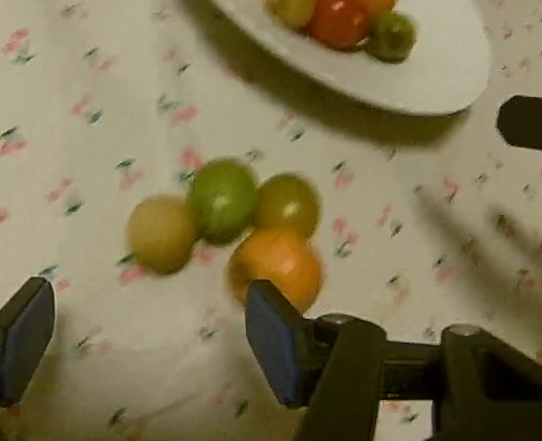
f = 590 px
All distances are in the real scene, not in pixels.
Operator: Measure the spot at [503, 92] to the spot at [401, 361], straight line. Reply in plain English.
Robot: 0.35 meters or so.
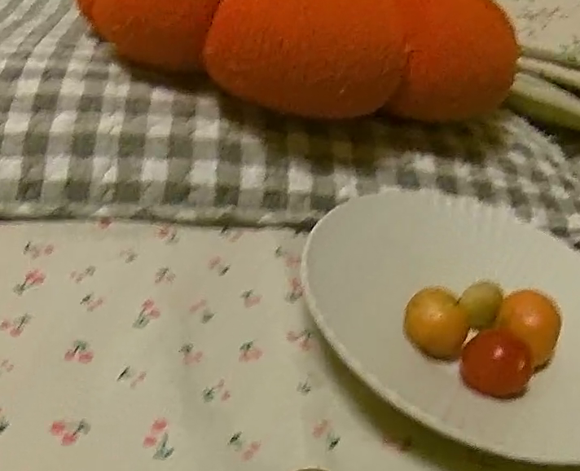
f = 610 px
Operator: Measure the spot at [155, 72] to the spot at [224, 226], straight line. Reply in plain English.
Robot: 0.13 meters or so.
